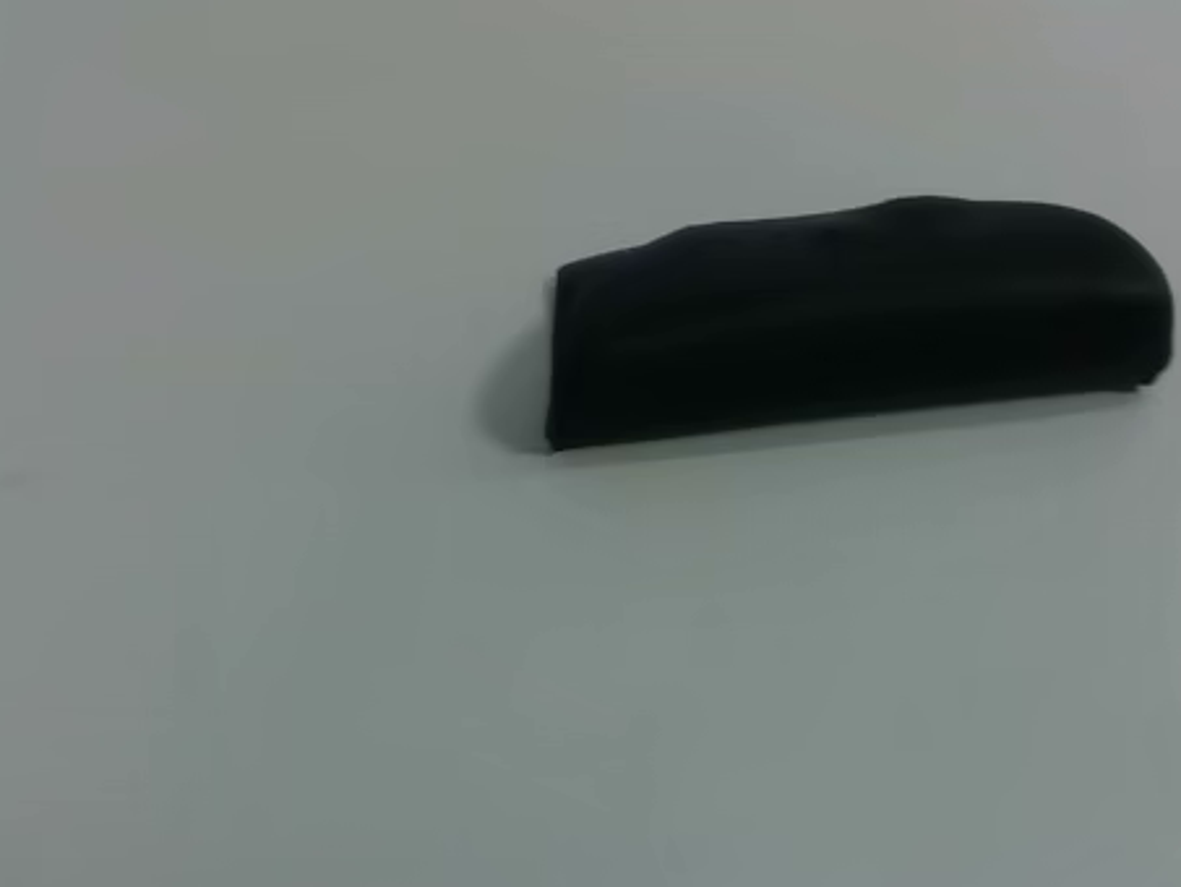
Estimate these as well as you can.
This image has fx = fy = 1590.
Actual length of the black case, please.
It comes to about 18.7 centimeters.
Am I right that the black case is wider than 10 centimeters? Write 1 for yes and 0 for no.
0
Work out how far the black case is from the camera's viewpoint.
44.0 centimeters, roughly.
